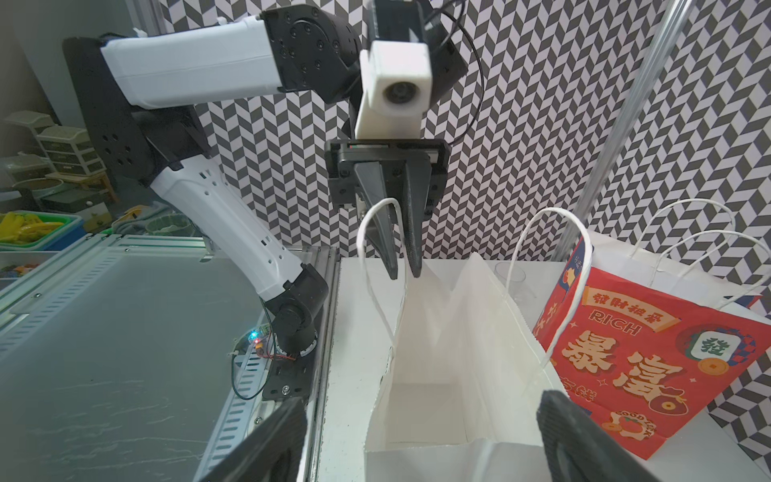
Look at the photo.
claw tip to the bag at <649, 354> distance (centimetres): 40.4
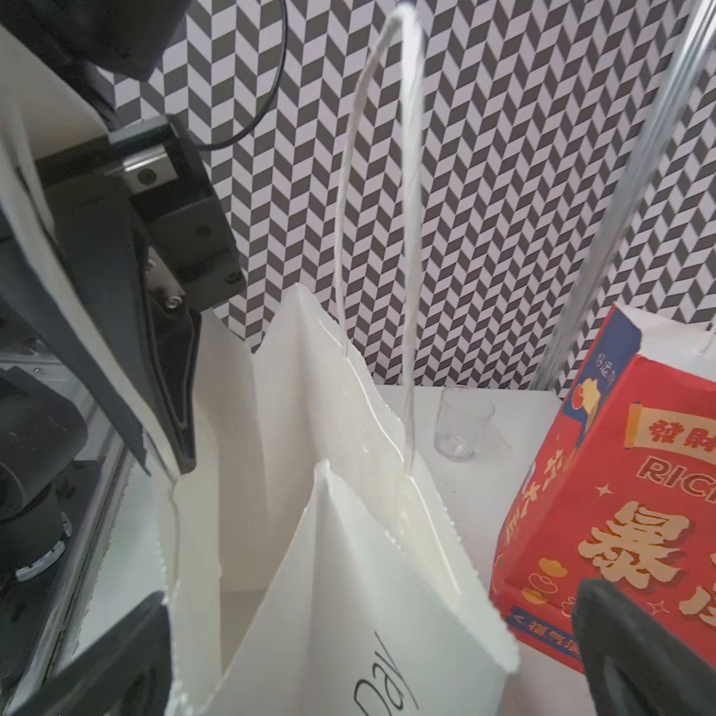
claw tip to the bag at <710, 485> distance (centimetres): 26.2
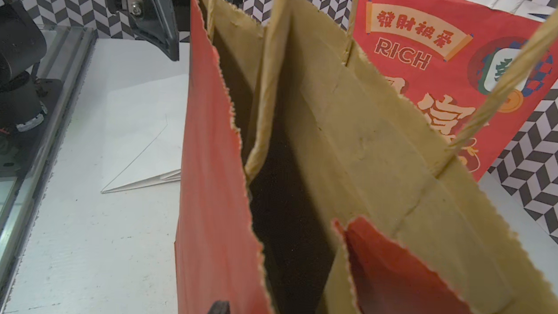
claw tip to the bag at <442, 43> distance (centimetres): 31.0
